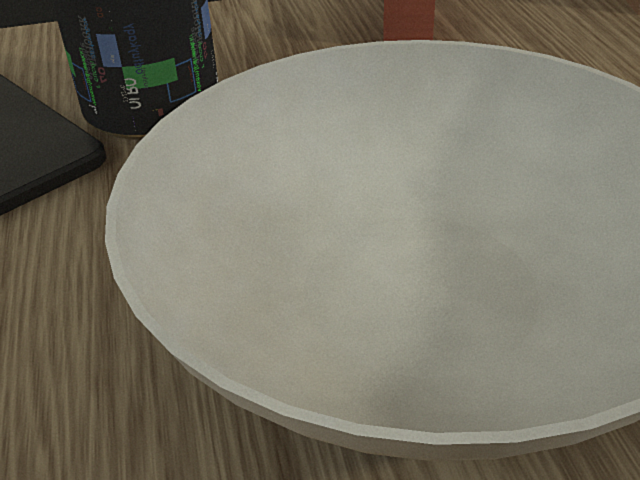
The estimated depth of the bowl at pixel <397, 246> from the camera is 28.7 centimetres.
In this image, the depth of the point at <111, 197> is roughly 23.9 centimetres.
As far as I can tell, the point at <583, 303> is 25.8 centimetres from the camera.
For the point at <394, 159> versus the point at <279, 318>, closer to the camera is the point at <279, 318>.
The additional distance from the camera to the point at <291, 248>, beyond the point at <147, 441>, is 5.7 centimetres.
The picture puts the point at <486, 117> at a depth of 31.2 centimetres.
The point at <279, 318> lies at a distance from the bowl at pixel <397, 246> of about 5.6 centimetres.
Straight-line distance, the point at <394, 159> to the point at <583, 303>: 9.6 centimetres.
